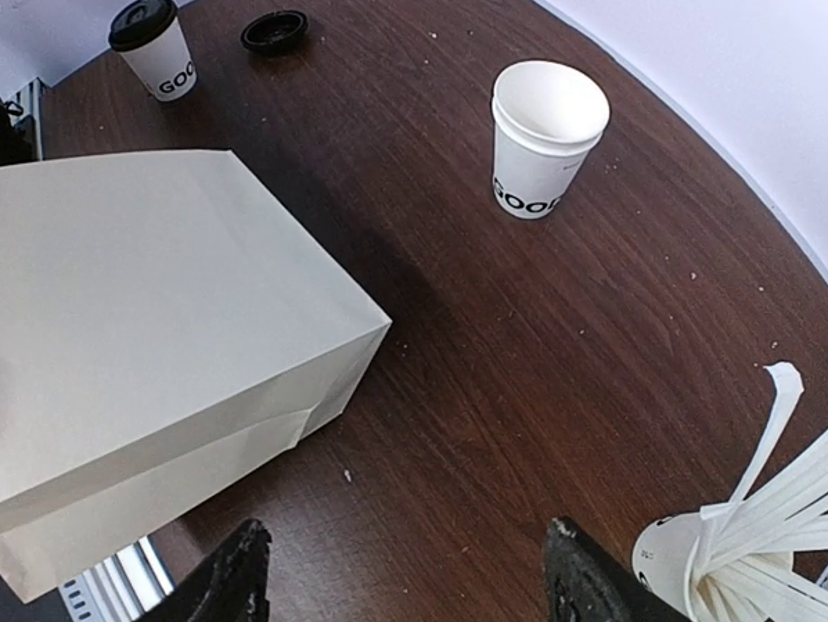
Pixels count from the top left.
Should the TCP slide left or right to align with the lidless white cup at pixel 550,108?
Right.

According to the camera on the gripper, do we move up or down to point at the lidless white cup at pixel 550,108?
Up.

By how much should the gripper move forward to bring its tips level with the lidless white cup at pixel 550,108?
Roughly 302 millimetres.

